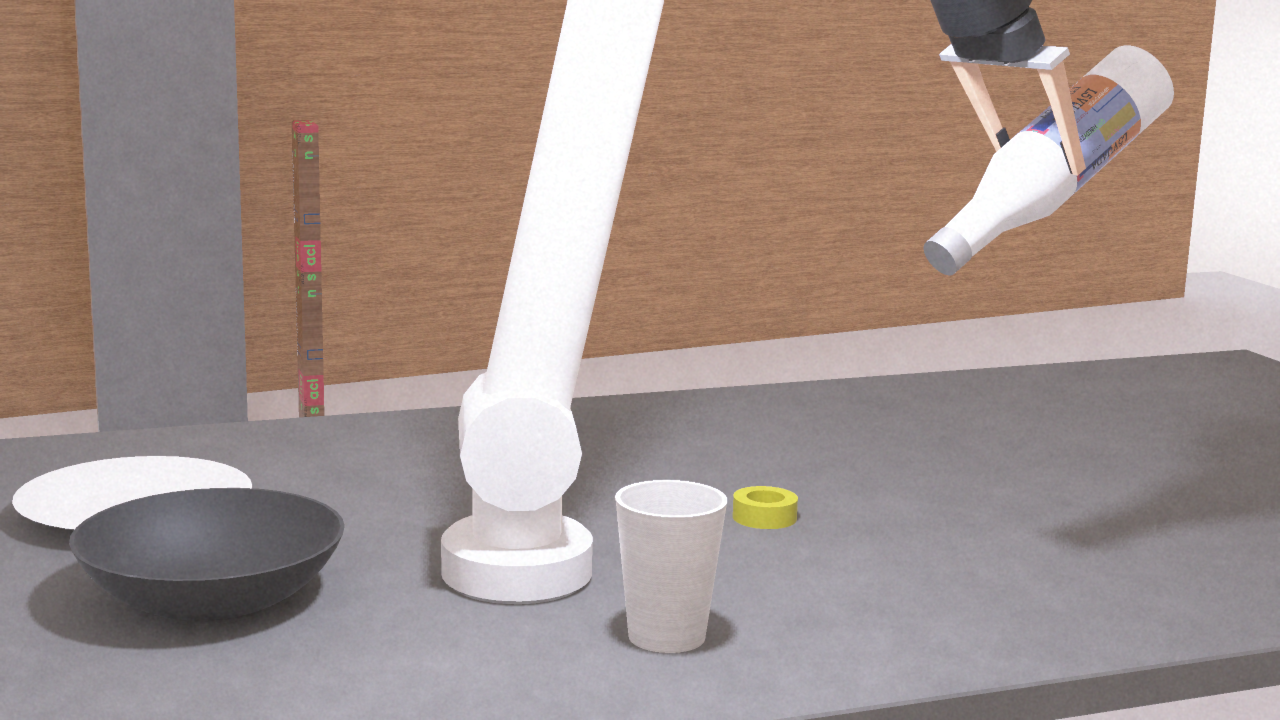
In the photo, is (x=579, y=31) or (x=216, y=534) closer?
(x=579, y=31)

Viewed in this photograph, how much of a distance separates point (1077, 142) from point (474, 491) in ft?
1.64

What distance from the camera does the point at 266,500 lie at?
4.247 feet

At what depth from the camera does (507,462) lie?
120.2cm

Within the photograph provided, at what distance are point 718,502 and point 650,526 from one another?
6.4 centimetres

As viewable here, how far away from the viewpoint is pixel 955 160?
19.647 feet

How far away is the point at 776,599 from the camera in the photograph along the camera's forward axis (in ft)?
4.09

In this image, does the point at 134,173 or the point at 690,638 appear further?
the point at 134,173

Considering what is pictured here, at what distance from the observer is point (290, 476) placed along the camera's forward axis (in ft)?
4.88

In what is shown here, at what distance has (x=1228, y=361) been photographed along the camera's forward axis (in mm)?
1981

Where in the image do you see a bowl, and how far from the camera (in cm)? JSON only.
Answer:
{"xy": [207, 550], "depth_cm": 127.7}

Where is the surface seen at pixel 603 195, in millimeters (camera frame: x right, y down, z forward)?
(-25, -115, 1183)

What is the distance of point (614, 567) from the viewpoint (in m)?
1.30

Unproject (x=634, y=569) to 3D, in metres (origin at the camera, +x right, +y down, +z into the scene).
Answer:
(-0.004, 0.140, 1.138)

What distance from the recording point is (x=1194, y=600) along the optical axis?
4.150 ft

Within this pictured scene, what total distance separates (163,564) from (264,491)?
92 mm

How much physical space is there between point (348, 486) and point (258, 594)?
322 mm

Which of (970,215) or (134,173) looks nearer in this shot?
(970,215)
